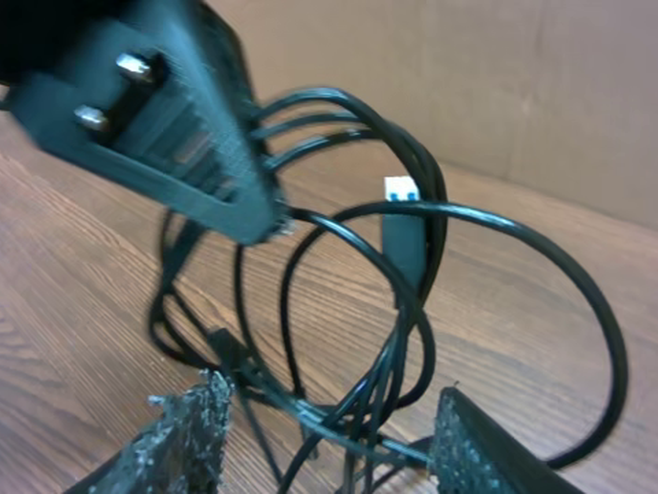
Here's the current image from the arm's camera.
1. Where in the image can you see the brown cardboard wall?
(x=586, y=96)
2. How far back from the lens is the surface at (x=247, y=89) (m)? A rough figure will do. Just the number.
0.16
